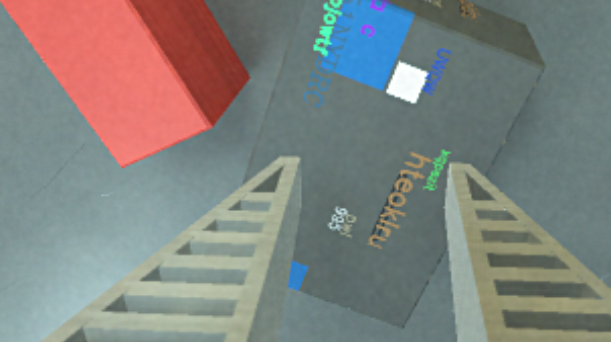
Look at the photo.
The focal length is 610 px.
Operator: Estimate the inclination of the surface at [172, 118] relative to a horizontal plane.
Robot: Roughly 0°.
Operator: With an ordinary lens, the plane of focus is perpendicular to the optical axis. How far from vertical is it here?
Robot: Roughly 58°.
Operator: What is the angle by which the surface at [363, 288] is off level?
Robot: Roughly 0°.
